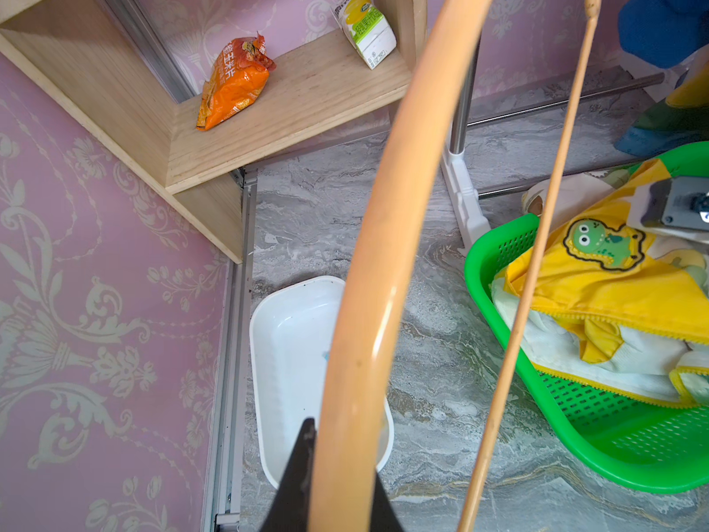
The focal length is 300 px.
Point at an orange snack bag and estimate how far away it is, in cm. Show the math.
Position in the image: (243, 67)
Endpoints: (208, 129), (261, 35)
Size in the image = √((261 - 208)² + (129 - 35)²) = 108 px
Actual size ≈ 15.9 cm
Distance from the camera = focal length × actual size / size in the image = 300 × 15.9 / 108 = 44.2 cm
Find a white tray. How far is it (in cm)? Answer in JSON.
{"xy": [293, 320], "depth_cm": 49.7}
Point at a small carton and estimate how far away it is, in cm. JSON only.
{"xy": [364, 25], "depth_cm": 37.7}
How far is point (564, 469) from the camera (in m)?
0.34
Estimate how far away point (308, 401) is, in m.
0.43
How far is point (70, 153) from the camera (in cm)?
35.1
